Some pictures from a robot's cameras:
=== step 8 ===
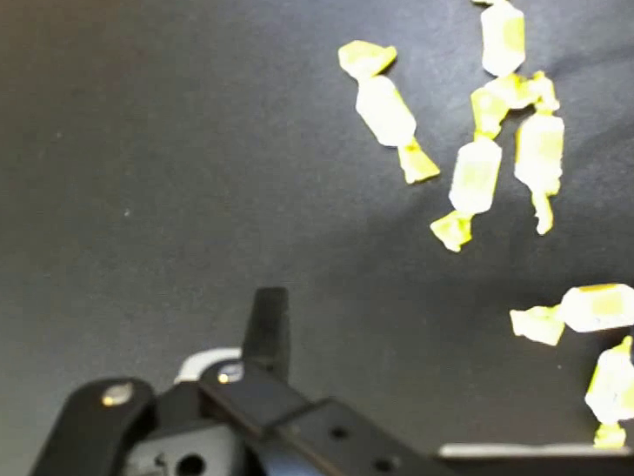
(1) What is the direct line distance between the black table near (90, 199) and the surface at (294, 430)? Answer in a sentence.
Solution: A straight line from the black table near (90, 199) to the surface at (294, 430) would be 21.7 cm long.
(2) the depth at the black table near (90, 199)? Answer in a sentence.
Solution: The picture puts the black table near (90, 199) at a depth of 28.2 cm.
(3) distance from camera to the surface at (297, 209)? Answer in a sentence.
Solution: The surface at (297, 209) sits 25.9 cm from the camera.
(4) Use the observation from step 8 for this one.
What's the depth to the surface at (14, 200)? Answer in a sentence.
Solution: From the lens, the surface at (14, 200) is about 29.1 cm away.
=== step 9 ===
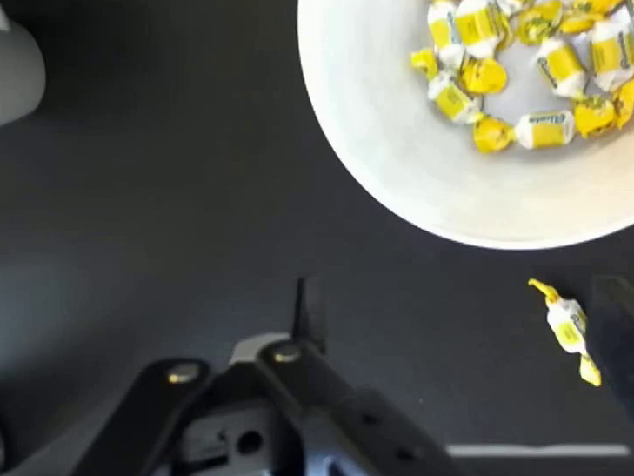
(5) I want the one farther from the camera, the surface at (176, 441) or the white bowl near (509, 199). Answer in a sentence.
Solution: Out of the surface at (176, 441) and the white bowl near (509, 199), the one further from the camera is the white bowl near (509, 199).
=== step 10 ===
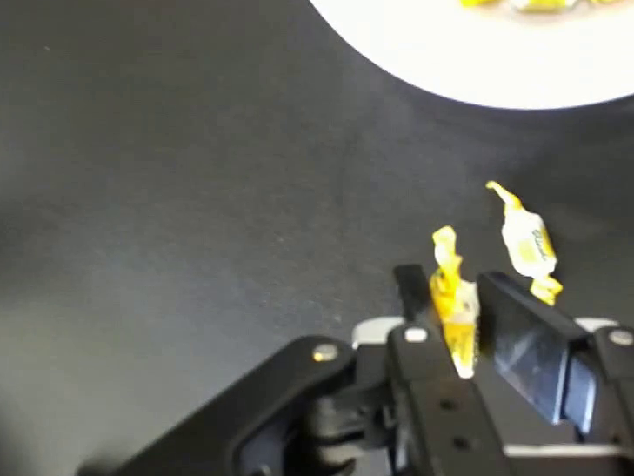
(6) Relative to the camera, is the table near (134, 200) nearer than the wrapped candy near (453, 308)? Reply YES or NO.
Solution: NO
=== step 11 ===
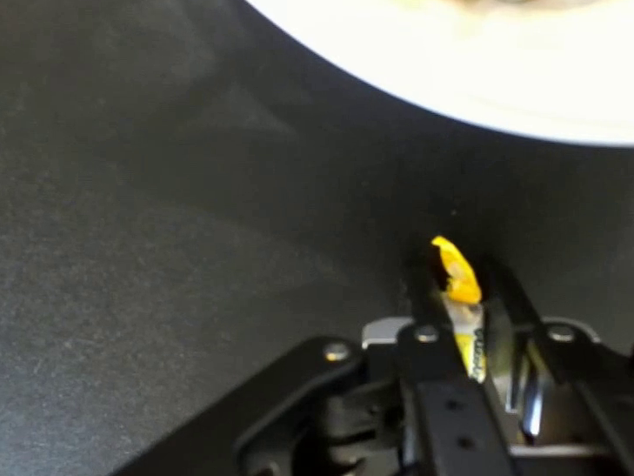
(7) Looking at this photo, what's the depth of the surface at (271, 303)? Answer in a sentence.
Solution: The camera sees the surface at (271, 303) at a depth of 17.6 cm.
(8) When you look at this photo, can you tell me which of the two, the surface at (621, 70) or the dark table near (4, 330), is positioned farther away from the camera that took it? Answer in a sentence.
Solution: Of the surface at (621, 70) and the dark table near (4, 330), the more remote from the camera is the dark table near (4, 330).
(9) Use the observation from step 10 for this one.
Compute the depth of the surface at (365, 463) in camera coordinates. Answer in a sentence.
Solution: The distance between the lens and the surface at (365, 463) is 31.4 cm.
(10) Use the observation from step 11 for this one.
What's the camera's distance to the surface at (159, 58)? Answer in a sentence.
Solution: Relative to the camera, the surface at (159, 58) sits at a depth of 16.3 cm.
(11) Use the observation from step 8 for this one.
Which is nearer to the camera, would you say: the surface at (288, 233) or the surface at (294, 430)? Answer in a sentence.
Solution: Measured from the camera, the closer of the surface at (288, 233) and the surface at (294, 430) is the surface at (294, 430).
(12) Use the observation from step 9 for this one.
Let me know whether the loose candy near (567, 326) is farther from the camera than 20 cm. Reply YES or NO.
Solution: YES
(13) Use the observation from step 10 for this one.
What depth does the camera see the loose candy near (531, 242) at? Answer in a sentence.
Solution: The estimated depth of the loose candy near (531, 242) from the camera is 24.2 cm.
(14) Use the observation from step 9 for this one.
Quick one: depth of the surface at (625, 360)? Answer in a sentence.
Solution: The surface at (625, 360) has a depth from the camera of 14.0 cm.
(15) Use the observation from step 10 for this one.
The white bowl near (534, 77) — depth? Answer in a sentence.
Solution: The z-distance from the camera to the white bowl near (534, 77) is 18.3 cm.
